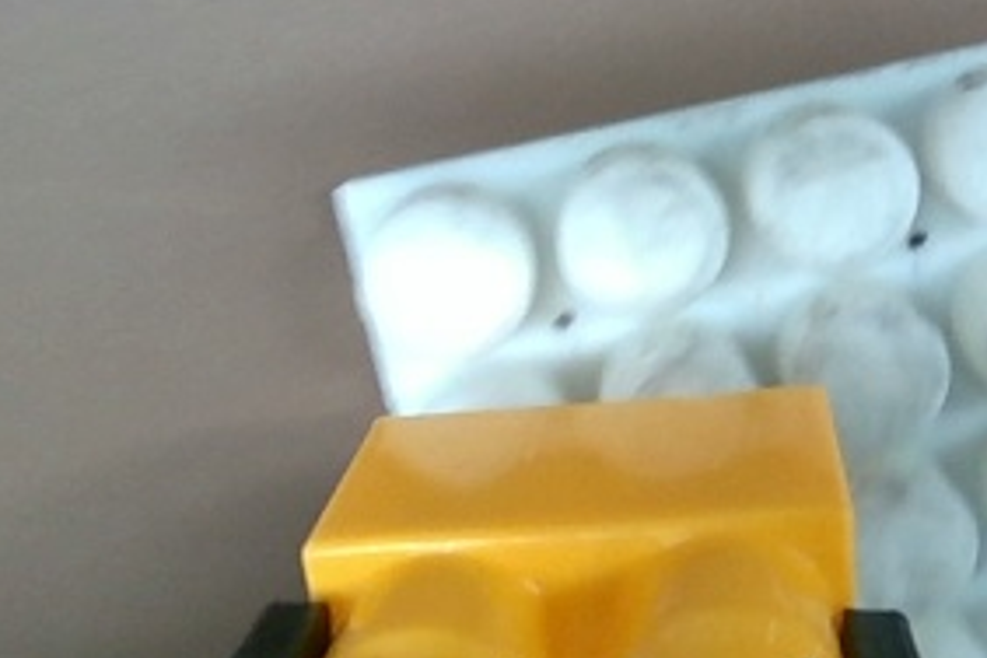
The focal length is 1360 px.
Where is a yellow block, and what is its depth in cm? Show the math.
Pixel: (575, 582)
Edge pixels: (337, 639), (837, 609)
Apparent size = √((837 - 337)² + (639 - 609)²) = 501 px
Real size ≈ 5.4 cm
Distance = focal length × real size / apparent size = 1360 × 5.4 / 501 = 14.7 cm
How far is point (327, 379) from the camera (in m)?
0.24
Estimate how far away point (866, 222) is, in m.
0.22
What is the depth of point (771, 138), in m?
0.22
